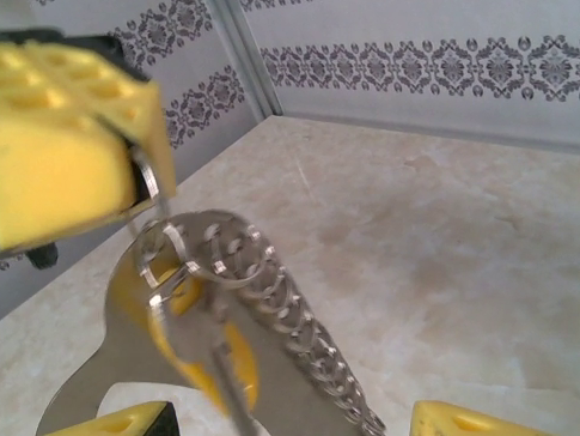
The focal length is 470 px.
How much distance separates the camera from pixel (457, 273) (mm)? About 413 mm.
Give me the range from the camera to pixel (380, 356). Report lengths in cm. It's about 37.3 cm away.
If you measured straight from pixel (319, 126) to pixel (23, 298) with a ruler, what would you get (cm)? It comes to 52.5 cm.
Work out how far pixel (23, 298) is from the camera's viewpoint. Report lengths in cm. About 70.0 cm.
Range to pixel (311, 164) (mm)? 664 mm or so.
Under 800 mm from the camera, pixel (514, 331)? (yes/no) yes
